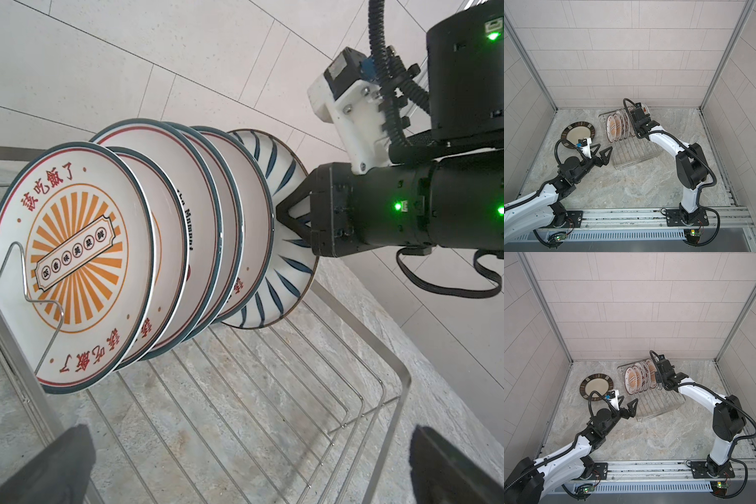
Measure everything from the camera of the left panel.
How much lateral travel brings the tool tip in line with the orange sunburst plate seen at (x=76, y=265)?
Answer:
Left by 13.6 centimeters
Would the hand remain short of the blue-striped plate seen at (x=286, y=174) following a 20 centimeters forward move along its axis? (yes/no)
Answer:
Yes
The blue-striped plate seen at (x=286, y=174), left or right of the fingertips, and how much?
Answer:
Right by 4.5 centimeters
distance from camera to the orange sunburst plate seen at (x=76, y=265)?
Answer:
27.1 centimeters
